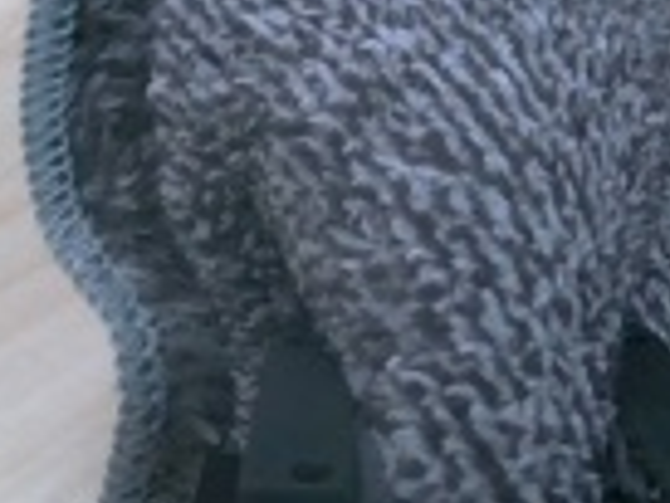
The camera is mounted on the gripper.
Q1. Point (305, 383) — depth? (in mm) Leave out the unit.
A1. 88

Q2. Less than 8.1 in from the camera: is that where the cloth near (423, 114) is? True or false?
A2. True.

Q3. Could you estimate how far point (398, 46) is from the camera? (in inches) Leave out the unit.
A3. 3.7

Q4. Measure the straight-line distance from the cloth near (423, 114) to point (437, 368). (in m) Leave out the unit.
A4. 0.022

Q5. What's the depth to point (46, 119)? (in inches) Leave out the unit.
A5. 4.4

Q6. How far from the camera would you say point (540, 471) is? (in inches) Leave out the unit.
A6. 3.1

